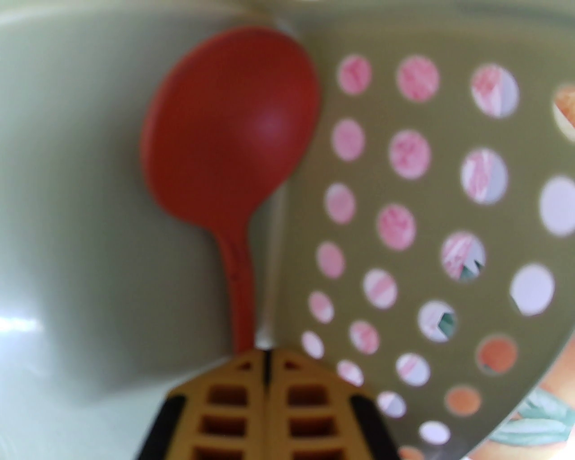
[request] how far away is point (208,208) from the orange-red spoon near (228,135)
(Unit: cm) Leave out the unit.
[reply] 1.6
